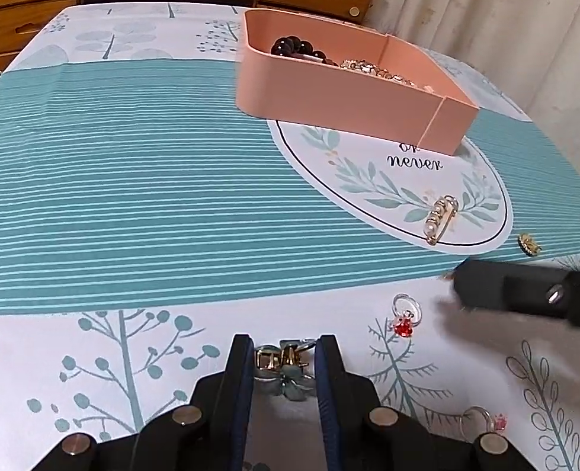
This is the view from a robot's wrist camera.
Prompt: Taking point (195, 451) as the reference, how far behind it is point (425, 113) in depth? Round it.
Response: 18 cm.

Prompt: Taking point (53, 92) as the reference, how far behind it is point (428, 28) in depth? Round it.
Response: 61 cm.

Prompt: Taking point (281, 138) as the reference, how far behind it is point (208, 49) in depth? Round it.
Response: 8 cm.

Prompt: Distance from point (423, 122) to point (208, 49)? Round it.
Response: 20 cm.

